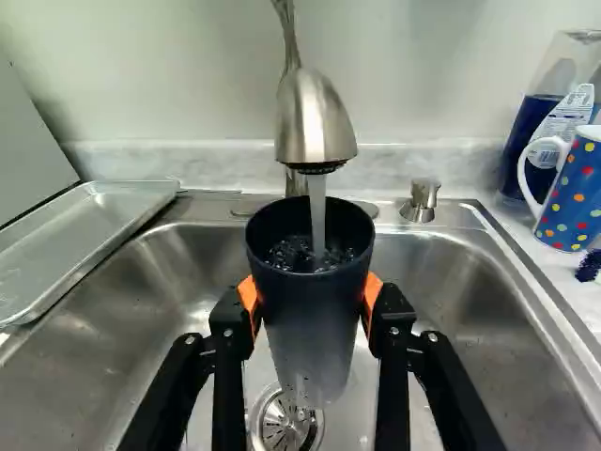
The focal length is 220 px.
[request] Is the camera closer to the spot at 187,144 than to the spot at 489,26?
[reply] No
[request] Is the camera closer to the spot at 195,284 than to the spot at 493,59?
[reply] No
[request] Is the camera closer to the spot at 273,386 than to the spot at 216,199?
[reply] Yes
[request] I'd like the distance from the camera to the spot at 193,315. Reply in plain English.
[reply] 455 mm, roughly.
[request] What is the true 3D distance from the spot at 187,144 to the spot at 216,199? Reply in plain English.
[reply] Somewhere around 123 mm.
